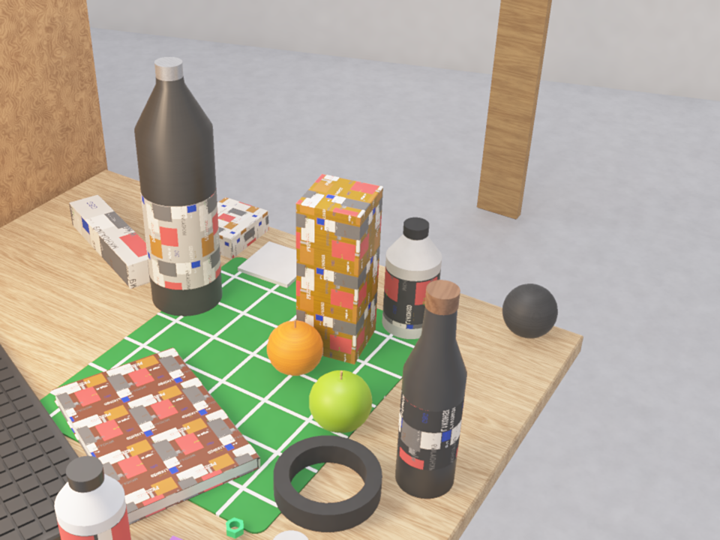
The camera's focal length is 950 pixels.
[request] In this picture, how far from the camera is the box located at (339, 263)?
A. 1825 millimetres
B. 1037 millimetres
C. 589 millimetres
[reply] B.
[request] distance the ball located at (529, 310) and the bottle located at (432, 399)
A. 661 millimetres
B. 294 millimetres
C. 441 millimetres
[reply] B.
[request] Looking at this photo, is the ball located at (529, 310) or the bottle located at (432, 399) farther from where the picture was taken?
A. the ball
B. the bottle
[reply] A.
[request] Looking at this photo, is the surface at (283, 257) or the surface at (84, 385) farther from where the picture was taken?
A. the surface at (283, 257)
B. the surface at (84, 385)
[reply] A.
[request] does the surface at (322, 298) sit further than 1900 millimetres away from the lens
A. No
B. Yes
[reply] A.
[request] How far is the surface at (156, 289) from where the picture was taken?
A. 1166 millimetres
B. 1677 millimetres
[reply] A.
